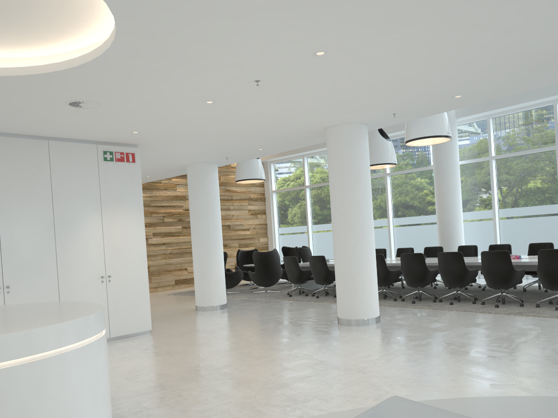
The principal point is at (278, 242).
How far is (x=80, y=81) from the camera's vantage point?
480cm

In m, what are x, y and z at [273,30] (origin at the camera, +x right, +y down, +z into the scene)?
(-0.05, -1.71, 3.90)

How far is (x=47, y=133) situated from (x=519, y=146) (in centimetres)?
1093

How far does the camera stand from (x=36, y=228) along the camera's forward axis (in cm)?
681

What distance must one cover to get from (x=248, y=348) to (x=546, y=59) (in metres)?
4.78

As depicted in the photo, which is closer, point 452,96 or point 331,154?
point 452,96

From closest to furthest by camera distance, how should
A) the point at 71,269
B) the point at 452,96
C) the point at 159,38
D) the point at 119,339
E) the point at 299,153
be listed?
the point at 159,38, the point at 452,96, the point at 71,269, the point at 119,339, the point at 299,153

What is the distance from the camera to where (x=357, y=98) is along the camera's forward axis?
602 centimetres

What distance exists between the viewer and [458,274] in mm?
8716

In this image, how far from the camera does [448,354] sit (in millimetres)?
5414

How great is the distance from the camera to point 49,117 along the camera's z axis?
19.7 feet

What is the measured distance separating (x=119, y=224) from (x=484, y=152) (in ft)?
32.3

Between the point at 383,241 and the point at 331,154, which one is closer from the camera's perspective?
the point at 331,154

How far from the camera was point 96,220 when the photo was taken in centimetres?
739

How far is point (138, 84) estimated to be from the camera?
4974 millimetres

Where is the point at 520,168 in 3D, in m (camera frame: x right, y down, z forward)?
(6.16, -1.87, 12.32)

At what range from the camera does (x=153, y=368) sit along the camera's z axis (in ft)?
18.5

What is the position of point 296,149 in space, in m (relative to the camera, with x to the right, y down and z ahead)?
(0.59, -3.20, 16.69)

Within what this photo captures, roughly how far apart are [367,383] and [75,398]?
2.61 metres

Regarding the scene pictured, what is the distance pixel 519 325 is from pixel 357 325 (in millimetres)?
2246

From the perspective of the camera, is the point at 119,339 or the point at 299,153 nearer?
the point at 119,339

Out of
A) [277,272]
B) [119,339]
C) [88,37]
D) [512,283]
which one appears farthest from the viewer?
[277,272]

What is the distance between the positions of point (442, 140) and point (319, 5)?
6.37 m
